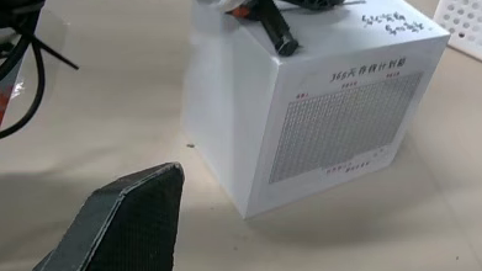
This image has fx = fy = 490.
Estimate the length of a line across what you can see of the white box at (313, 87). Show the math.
Real size: about 22.8 cm
Opposite edges: (183, 117), (438, 60)
Apparent size = sqrt((438 - 183)^2 + (117 - 60)^2) = 261 px
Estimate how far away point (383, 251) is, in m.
0.390
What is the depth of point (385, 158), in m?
0.459
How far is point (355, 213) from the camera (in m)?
0.416
